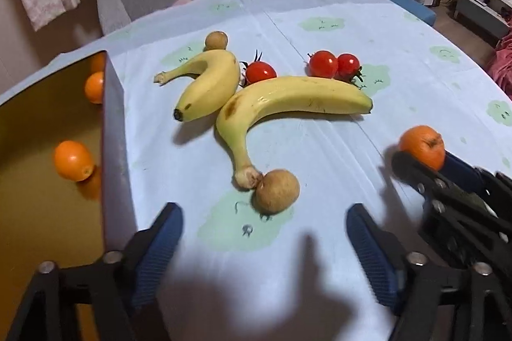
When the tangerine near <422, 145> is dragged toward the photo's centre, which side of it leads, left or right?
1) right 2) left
2
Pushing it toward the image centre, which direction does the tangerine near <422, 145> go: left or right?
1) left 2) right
1
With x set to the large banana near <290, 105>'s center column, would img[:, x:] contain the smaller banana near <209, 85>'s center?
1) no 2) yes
1
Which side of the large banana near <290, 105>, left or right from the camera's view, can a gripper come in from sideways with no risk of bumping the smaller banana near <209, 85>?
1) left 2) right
2
